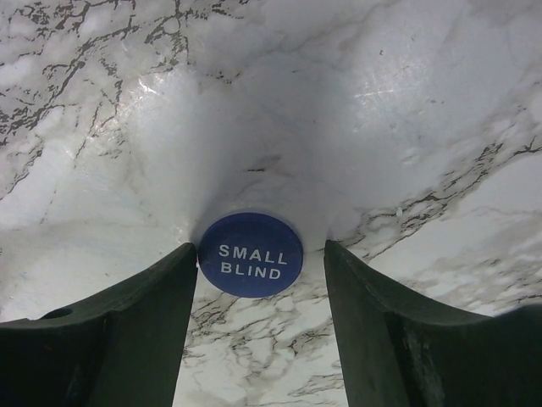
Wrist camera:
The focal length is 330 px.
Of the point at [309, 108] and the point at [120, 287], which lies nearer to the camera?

The point at [120, 287]

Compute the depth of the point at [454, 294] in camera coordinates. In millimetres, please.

166 mm

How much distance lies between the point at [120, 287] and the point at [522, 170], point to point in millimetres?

151 mm

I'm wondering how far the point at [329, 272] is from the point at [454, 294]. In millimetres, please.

80 mm

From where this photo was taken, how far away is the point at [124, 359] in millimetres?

75 mm

